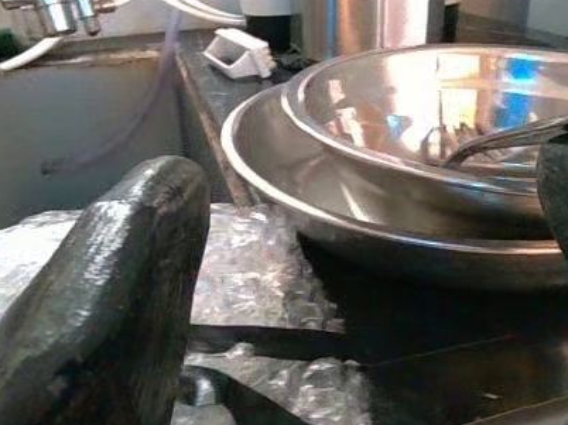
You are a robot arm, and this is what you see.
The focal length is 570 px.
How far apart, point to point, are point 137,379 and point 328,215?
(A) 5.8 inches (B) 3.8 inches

B

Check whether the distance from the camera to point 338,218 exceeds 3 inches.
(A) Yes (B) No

A

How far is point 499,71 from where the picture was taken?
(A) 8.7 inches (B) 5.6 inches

A

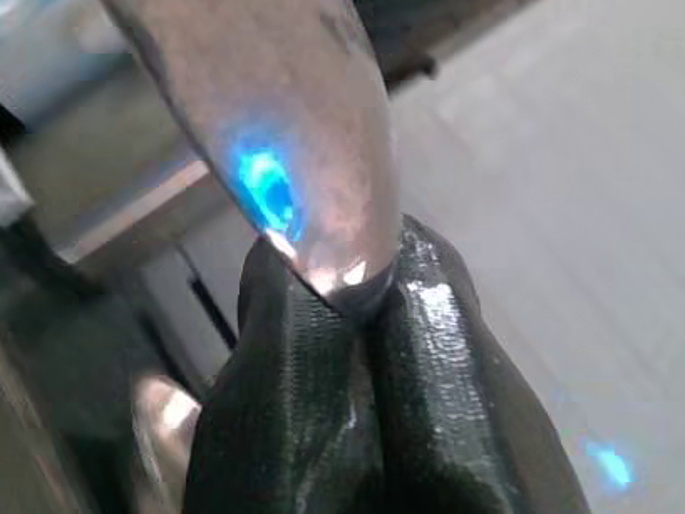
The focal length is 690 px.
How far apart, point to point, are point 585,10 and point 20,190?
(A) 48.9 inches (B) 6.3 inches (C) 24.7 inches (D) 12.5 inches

C

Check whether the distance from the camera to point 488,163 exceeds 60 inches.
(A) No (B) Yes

A

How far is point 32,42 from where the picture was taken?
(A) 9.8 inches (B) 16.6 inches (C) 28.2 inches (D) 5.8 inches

B

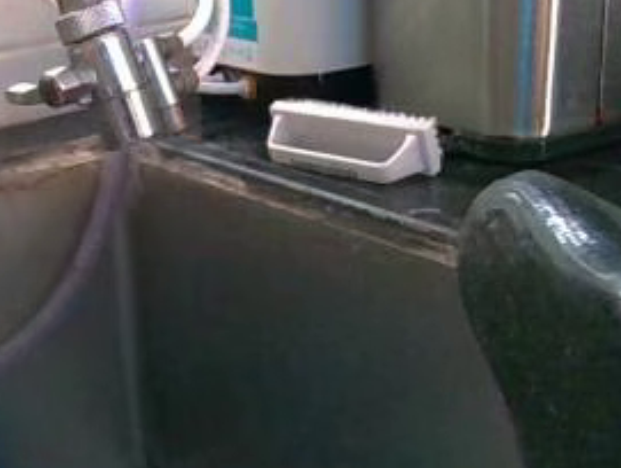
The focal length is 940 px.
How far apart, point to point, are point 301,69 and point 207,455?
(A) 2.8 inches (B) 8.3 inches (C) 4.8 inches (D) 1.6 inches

B

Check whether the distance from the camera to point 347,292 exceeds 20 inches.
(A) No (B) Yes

A

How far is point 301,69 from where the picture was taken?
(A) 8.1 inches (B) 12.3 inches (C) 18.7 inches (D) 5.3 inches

C

